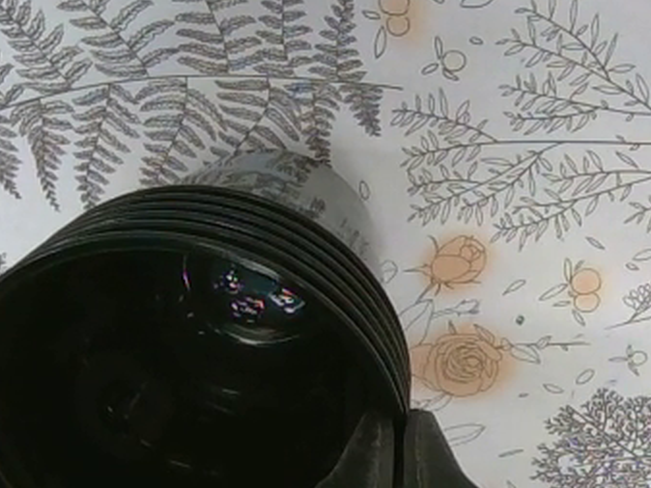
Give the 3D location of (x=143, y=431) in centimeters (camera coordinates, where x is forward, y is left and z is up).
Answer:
(18.5, 4.4, -4.6)

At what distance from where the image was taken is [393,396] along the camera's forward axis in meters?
0.14

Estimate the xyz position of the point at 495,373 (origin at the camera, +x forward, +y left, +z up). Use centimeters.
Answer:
(26.8, -6.2, -4.7)

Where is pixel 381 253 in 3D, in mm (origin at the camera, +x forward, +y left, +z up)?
(257, -19, -3)

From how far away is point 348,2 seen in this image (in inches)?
9.11

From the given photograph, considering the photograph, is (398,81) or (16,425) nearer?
(16,425)

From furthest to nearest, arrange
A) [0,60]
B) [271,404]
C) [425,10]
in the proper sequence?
[0,60] > [425,10] > [271,404]

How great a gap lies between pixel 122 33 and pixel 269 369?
0.11 meters

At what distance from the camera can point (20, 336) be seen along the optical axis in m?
0.16

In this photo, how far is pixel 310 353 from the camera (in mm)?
206

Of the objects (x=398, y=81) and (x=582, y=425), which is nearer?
(x=398, y=81)

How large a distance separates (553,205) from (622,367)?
6.8 centimetres

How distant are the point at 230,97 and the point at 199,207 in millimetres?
102

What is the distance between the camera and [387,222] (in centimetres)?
25.3

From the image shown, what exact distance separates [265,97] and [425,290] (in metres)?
0.08

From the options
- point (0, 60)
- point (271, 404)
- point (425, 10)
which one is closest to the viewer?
point (271, 404)

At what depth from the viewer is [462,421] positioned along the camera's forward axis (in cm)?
27.6

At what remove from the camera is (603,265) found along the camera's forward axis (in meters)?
0.25

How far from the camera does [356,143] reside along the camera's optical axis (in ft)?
0.81

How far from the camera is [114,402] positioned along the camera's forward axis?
7.28 inches

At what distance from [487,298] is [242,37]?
0.376ft

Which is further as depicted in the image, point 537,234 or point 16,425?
point 537,234

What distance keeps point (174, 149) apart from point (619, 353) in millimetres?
167
